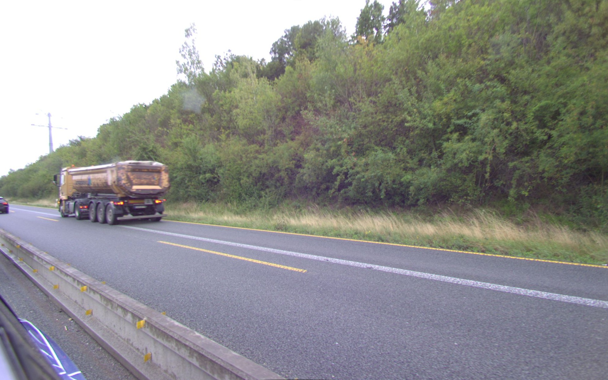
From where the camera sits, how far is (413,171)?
40.4 feet

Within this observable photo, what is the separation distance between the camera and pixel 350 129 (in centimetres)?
1488

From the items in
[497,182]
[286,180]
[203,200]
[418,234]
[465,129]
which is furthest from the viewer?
[203,200]

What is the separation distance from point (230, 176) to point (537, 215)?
15.4 metres

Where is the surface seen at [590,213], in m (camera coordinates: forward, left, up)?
(8.83, -8.14, -0.68)

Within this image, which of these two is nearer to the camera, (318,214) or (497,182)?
(497,182)

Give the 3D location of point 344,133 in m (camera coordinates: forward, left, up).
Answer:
(14.63, -2.07, 2.51)

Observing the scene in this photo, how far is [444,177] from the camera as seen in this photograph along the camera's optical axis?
11372 millimetres

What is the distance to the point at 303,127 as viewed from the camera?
2084 centimetres

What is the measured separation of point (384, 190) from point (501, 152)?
3945 mm

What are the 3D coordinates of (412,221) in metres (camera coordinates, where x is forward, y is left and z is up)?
(11.79, -4.24, -1.17)

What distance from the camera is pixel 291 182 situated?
17.8 meters

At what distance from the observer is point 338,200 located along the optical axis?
48.8 ft

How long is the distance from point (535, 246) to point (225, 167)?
1903 cm

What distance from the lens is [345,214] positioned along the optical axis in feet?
45.6

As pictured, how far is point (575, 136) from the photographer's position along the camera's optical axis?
8362 millimetres

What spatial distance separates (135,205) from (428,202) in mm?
12212

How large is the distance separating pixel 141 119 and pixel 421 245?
152 feet

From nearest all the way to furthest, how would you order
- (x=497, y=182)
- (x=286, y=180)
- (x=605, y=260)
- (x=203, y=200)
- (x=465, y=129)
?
(x=605, y=260) < (x=497, y=182) < (x=465, y=129) < (x=286, y=180) < (x=203, y=200)

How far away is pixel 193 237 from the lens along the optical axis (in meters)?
10.7

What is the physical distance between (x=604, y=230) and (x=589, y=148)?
2354mm

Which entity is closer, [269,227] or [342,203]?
[269,227]

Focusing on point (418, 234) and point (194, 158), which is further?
point (194, 158)
